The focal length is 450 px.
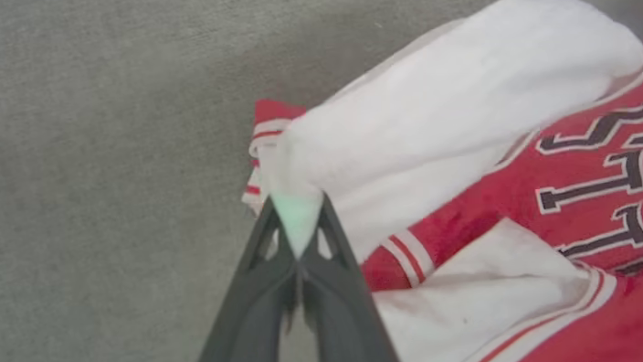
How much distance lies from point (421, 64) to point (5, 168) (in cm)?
20.0

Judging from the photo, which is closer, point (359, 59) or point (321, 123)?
point (321, 123)

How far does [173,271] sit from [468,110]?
155 mm

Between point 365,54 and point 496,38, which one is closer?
point 496,38

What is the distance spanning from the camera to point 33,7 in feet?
0.710

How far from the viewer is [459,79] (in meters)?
0.131

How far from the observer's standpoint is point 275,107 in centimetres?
22.5

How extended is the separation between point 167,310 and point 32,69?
13.7 cm

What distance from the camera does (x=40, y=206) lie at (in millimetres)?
208

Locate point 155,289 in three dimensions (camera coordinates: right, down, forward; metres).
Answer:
(-0.080, 0.052, 0.214)

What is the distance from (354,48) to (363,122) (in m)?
0.125

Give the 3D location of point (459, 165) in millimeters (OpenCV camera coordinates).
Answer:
(42, -5, 138)

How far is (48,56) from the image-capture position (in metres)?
0.215

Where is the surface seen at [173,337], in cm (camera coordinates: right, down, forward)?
(-7.1, 7.5, 21.5)

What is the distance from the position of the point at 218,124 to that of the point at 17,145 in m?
0.098

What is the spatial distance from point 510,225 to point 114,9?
8.97 inches

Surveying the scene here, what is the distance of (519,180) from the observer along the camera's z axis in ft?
0.783

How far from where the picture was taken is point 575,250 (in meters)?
0.241

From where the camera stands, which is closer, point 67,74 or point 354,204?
point 354,204

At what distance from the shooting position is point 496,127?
0.138 metres

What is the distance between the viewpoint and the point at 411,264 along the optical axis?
226mm
